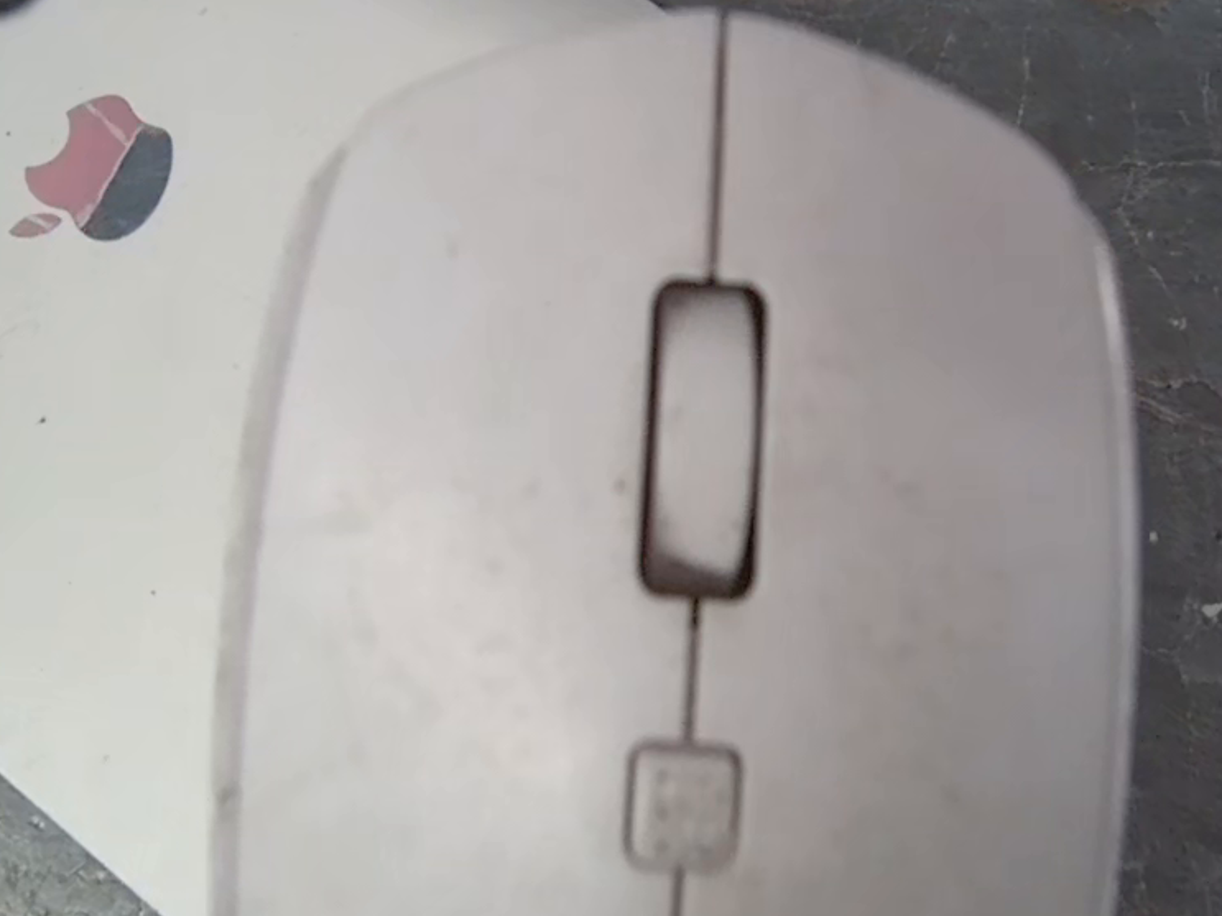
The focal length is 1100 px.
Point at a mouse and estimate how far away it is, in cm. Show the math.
Pixel: (686, 612)
Edge pixels: (219, 702), (1128, 758)
Size in the image = sqrt((1128 - 219)^2 + (758 - 702)^2) = 911 px
Real size: about 5.8 cm
Distance from the camera = focal length * real size / size in the image = 1100 * 5.8 / 911 = 7.0 cm
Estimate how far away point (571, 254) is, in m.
0.073
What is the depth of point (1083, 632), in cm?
7.2
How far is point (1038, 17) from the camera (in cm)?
28.0
